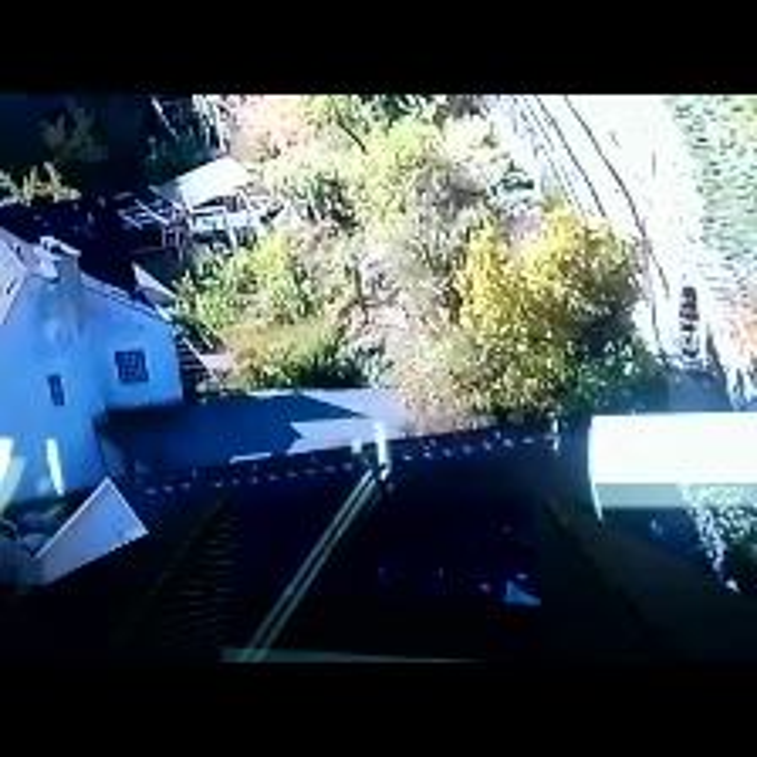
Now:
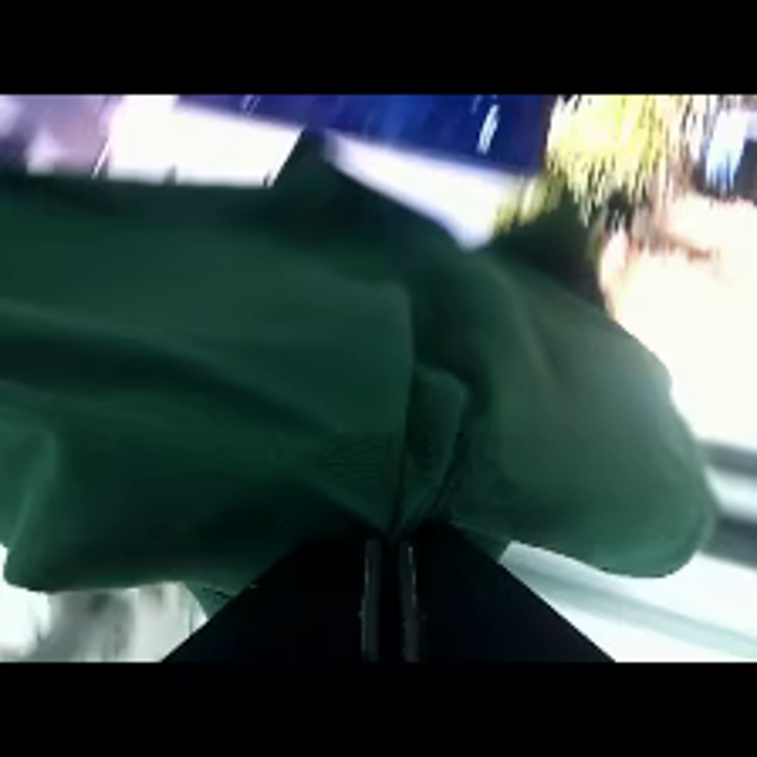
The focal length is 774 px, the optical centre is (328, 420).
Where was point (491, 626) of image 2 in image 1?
on the gripper
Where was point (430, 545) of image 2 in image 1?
on the gripper
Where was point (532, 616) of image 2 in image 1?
on the gripper
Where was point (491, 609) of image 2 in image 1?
on the gripper
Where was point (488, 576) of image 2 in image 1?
on the gripper
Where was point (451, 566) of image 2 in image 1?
on the gripper
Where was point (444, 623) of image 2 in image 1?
on the gripper
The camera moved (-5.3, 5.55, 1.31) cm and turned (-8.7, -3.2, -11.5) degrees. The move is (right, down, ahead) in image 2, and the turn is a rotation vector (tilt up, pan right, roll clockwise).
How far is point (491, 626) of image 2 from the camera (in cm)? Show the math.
In image 1: it moves with the camera, so can't triangulate
Estimated depth: about 11.0 cm
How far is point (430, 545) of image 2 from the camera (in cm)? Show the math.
In image 1: it moves with the camera, so can't triangulate
Estimated depth: about 14.4 cm
